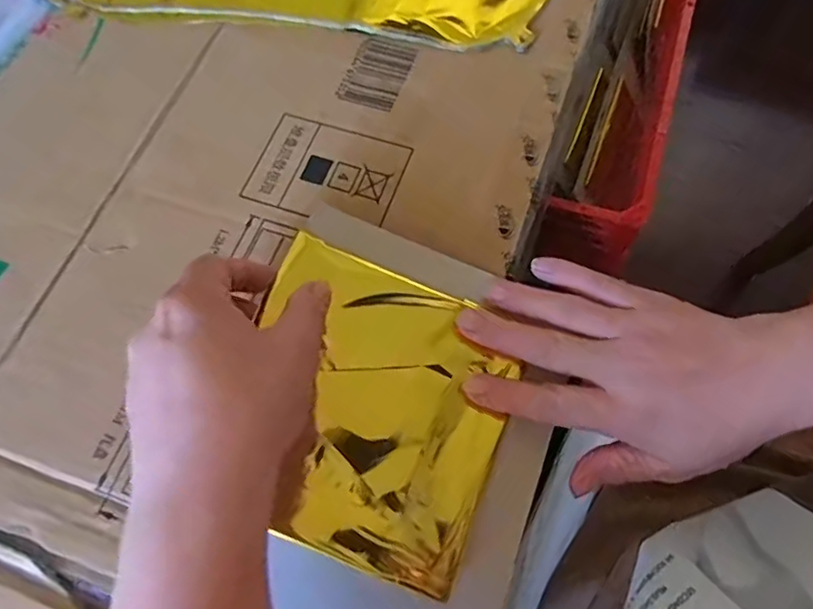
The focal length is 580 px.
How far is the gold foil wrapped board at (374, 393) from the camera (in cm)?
29.1
